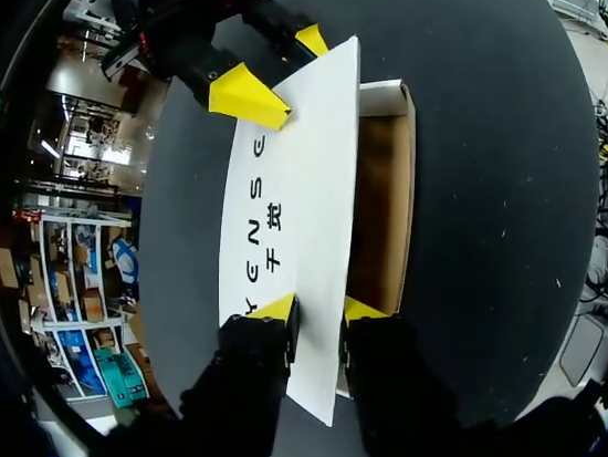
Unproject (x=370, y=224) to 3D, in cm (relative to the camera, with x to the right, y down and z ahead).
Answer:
(4.4, -0.3, 15.0)

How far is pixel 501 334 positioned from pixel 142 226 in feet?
1.962

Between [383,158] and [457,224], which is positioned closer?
[457,224]

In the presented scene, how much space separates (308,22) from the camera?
9.5 cm

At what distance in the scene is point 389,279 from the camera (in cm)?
14.2

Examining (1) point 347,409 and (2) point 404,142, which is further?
(1) point 347,409

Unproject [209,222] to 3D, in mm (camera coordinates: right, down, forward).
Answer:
(-112, -5, 261)

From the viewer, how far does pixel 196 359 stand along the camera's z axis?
0.302 metres

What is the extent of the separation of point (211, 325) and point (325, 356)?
0.733 feet

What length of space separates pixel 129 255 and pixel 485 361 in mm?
2473

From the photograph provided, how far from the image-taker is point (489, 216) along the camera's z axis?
0.109 m

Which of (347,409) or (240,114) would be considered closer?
(240,114)

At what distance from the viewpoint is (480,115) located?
0.108 metres

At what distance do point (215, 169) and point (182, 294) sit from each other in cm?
19.3

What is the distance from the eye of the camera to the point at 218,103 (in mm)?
93

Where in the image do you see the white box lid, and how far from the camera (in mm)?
(295,189), 110 mm

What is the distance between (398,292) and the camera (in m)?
0.138

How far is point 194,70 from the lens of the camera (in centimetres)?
8.0
